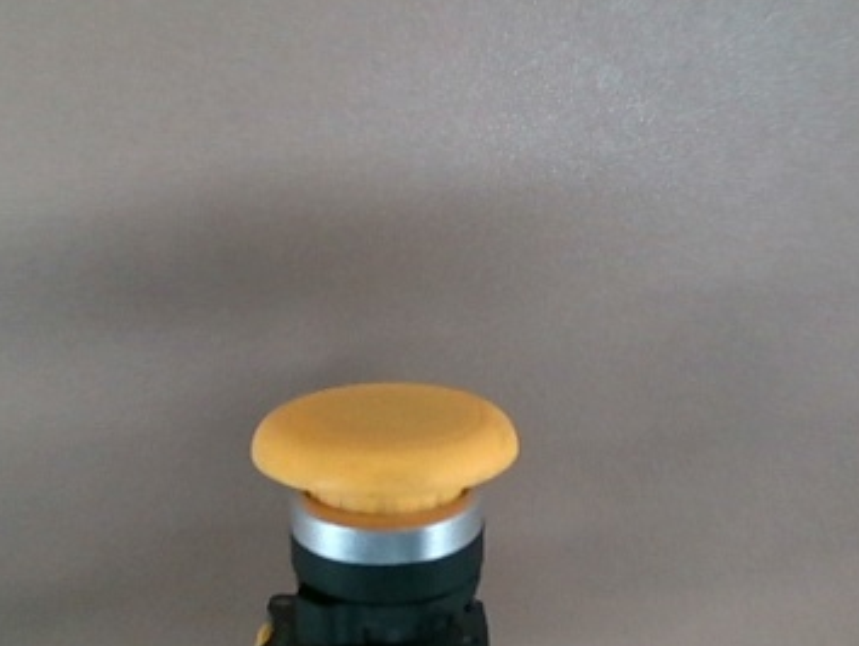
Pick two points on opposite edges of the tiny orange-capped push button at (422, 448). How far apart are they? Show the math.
True size ~ 4.0 cm
Endpoints: (253, 448), (518, 448)
Apparent size = 518 - 253 = 265 px
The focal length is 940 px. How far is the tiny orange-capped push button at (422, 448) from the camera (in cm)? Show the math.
Distance = focal length * true size / apparent size = 940 * 4.0 / 265 = 14.2 cm
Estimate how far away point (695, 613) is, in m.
0.24
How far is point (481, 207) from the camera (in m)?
0.22
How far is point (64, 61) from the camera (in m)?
0.21
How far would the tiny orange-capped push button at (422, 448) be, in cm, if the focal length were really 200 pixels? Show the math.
Distance = focal length * true size / apparent size = 200 * 4.0 / 265 = 3.0 cm
